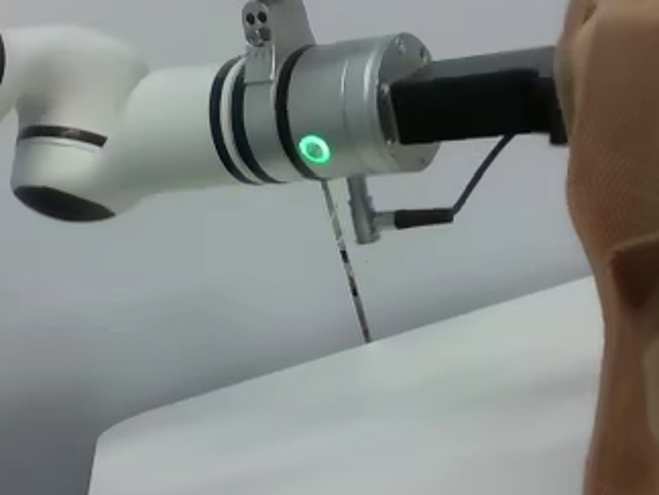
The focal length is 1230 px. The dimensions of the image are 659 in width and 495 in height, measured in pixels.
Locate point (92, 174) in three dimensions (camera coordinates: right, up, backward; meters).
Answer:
(-0.118, 0.037, -0.611)

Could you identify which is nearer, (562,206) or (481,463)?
(481,463)

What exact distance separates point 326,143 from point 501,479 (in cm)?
17.4

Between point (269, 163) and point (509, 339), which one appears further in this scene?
point (509, 339)

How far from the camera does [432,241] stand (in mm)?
845

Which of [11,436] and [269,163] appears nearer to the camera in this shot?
[269,163]

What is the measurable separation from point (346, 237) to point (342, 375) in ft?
0.332

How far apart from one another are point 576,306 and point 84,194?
34.2cm

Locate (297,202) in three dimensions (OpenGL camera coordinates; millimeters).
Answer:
(-21, 30, -821)

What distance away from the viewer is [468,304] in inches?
33.64

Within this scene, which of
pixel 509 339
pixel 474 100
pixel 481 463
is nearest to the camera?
pixel 474 100

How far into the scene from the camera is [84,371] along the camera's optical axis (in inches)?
32.38

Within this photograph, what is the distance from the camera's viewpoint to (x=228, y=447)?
27.92 inches

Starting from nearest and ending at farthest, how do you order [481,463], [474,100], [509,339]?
[474,100]
[481,463]
[509,339]

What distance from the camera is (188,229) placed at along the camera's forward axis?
2.675 feet

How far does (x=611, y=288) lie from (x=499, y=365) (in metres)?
0.399

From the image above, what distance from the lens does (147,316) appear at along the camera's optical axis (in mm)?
820

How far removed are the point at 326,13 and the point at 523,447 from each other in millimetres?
343

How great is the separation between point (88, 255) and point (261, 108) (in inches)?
11.65

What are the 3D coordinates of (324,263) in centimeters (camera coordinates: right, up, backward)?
(-0.3, -1.1, -82.9)

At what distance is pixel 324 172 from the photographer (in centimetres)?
55.7

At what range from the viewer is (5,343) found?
2.670ft

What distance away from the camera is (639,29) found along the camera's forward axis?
0.993 feet
